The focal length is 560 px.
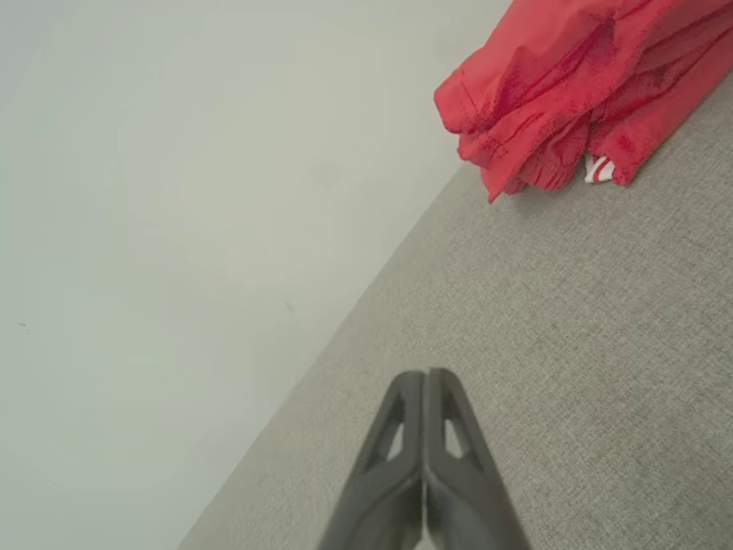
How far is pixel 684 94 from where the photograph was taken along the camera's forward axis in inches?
8.82

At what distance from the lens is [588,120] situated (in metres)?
0.247

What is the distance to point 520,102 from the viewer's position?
256 millimetres

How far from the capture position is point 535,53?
9.36 inches
